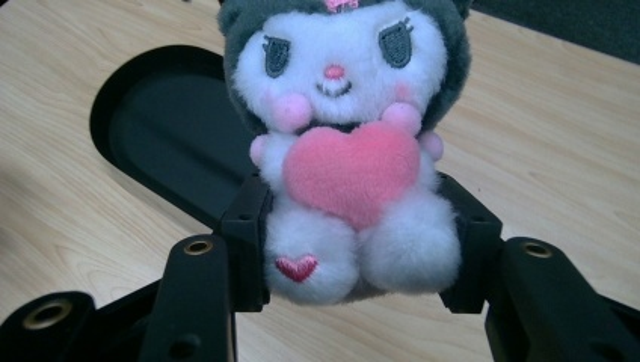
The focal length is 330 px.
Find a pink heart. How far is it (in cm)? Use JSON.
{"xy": [349, 171], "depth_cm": 7.6}
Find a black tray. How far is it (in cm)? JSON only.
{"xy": [169, 133], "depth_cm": 34.6}
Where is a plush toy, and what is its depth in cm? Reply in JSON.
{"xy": [344, 68], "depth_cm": 8.4}
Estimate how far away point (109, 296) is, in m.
0.290
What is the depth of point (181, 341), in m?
0.049
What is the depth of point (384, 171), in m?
0.076
